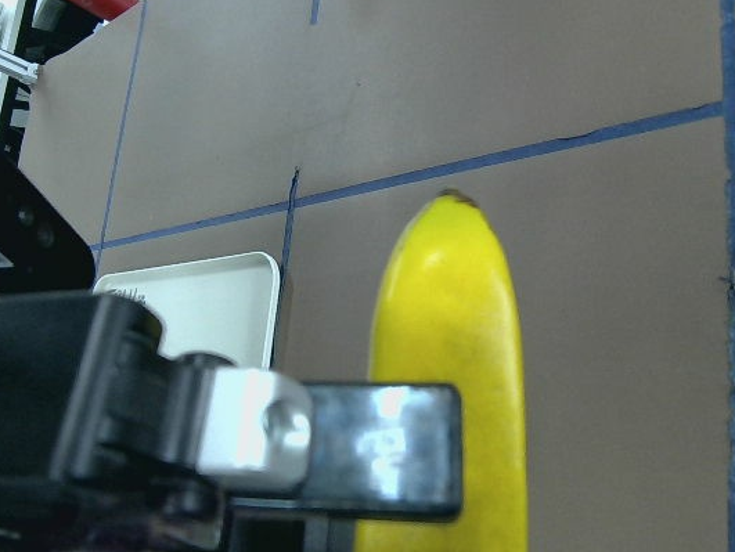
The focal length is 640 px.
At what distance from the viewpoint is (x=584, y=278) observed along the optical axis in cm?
43.0

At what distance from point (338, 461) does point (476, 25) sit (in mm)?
515

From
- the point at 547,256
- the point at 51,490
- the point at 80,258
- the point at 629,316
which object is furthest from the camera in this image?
the point at 547,256

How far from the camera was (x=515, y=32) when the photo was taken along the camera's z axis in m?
0.518

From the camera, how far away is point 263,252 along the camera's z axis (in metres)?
0.667

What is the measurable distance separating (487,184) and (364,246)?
0.129 meters

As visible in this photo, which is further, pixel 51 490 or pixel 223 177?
pixel 223 177

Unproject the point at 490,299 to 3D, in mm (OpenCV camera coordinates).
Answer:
(28, 5, 146)

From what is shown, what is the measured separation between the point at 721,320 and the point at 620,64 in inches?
7.64

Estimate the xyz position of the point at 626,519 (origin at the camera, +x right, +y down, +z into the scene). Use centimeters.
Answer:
(15.5, 14.6, 37.7)

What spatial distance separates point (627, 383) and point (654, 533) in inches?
3.45

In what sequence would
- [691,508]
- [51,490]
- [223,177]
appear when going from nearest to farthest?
1. [51,490]
2. [691,508]
3. [223,177]

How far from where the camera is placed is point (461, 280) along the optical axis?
14.8 cm

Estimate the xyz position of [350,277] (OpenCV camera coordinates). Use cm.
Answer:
(-1.5, 0.1, 57.5)

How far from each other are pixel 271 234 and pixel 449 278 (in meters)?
0.531

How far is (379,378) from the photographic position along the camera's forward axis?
5.74 inches

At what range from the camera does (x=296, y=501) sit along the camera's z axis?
10.1 cm

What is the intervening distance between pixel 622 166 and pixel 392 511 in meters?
0.388

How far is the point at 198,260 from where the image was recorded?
28.58 inches

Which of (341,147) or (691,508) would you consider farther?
(341,147)

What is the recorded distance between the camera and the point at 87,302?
0.316 feet

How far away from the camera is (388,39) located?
616 mm

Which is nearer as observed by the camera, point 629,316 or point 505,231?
point 629,316
